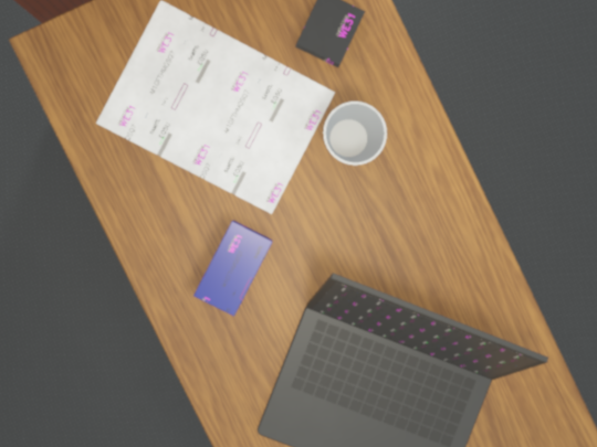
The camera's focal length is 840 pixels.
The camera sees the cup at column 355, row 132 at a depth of 1.28 m.
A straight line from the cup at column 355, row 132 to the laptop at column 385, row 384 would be 0.39 m long.
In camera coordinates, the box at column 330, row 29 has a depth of 1.25 m.
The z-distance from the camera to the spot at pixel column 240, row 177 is 1.28 m.
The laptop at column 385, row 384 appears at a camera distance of 1.28 m.
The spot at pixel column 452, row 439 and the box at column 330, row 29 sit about 0.65 m from each other.
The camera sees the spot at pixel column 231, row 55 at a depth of 1.27 m.
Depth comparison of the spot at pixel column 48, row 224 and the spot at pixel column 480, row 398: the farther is the spot at pixel column 48, row 224.
